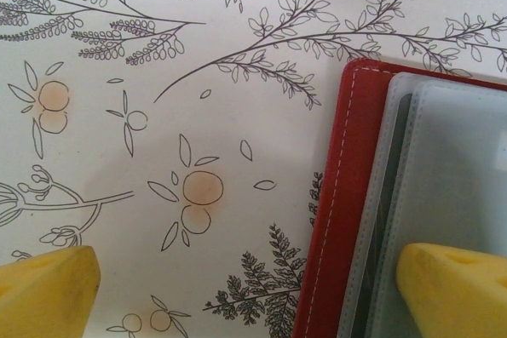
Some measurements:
Question: Tell me the gap between the fingertips and the red card holder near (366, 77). Tell me briefly.
Answer: 6.0 centimeters away.

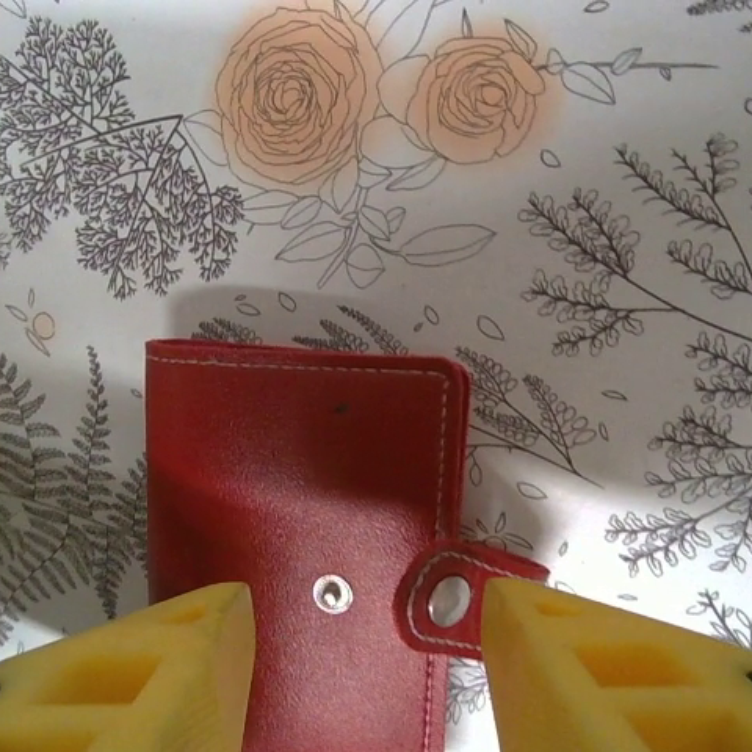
Question: Tell me the gap between the fingertips and the red wallet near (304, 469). Tell me briefly.
Answer: 4.1 centimeters away.

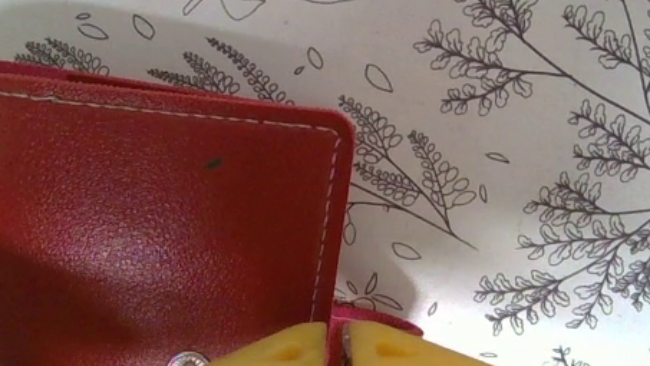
Question: Tell me the gap between the fingertips and the red card holder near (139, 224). Tell me briefly.
Answer: 4.0 centimeters away.

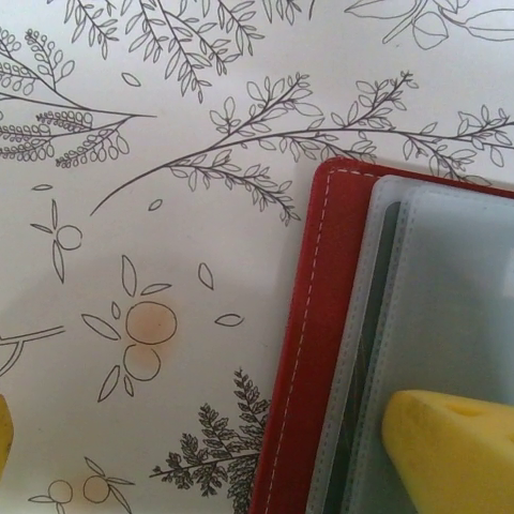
Question: Tell me the gap between the fingertips and the red card holder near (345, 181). Tell me briefly.
Answer: 6.1 centimeters away.

